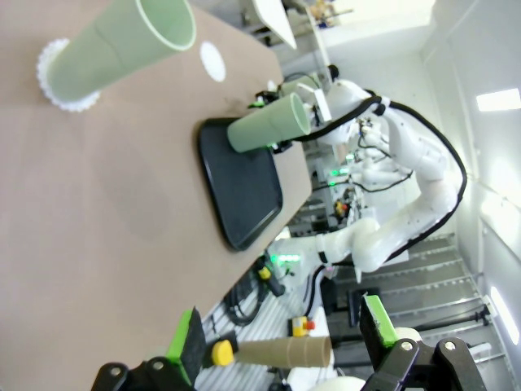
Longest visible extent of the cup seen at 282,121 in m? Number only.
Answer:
0.171
